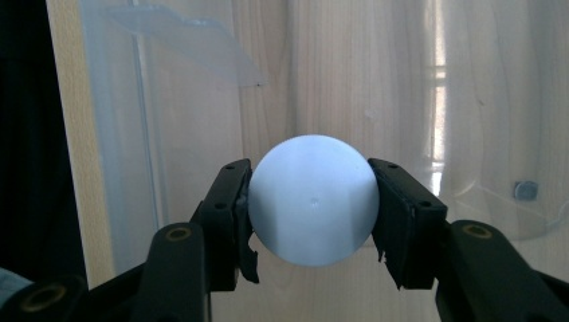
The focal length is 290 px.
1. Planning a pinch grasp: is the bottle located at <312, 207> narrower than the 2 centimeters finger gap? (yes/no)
No.
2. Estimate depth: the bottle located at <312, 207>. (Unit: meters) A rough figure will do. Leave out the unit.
0.08
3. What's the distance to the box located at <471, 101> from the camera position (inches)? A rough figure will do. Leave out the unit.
6
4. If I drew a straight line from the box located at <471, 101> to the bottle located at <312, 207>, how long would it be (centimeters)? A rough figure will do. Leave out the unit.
12
